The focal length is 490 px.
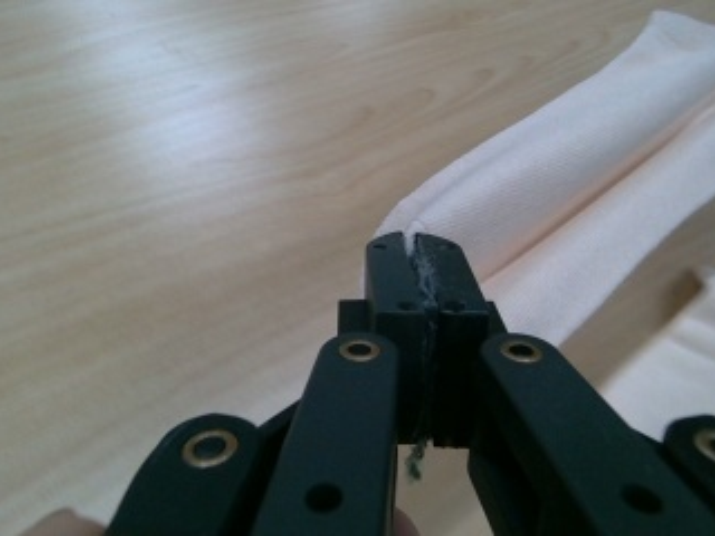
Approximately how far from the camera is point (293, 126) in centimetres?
24.8

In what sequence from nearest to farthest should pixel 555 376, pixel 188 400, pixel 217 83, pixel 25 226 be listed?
pixel 555 376, pixel 188 400, pixel 25 226, pixel 217 83

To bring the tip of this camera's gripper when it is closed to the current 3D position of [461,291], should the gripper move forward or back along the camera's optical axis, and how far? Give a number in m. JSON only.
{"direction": "back", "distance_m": 0.027}

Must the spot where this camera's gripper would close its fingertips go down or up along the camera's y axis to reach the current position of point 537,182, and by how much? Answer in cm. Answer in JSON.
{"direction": "up", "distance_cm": 3.2}

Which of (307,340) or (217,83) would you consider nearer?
(307,340)

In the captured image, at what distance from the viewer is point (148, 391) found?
0.16 m

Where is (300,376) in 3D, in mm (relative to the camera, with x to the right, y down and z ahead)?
(-20, 37, 168)

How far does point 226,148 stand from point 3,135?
0.10 metres

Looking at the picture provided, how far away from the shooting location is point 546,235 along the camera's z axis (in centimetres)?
13.7

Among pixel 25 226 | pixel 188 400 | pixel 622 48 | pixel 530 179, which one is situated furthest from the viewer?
pixel 622 48

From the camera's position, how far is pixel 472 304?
0.08 meters

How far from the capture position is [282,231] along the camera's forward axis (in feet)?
0.67

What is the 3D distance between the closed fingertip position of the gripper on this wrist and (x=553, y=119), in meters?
0.09

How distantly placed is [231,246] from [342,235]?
4.6 centimetres

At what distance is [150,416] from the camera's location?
0.507 ft

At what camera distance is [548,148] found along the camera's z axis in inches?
5.58

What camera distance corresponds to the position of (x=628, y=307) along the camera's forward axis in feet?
0.65

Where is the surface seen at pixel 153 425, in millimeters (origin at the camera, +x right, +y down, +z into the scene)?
(-65, 50, 153)

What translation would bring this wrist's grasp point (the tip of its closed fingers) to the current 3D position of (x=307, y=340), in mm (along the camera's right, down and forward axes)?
(-29, 19, 63)

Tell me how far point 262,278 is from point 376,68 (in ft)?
0.54

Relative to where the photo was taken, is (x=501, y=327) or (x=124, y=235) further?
(x=124, y=235)

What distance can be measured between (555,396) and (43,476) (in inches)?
5.81

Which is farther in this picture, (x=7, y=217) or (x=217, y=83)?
(x=217, y=83)

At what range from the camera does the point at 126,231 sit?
0.649 ft

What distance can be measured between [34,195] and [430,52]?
9.20 inches

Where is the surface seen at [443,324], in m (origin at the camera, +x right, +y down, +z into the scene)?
(0.014, 0.010, 0.081)

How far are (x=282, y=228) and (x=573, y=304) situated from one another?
0.404 ft
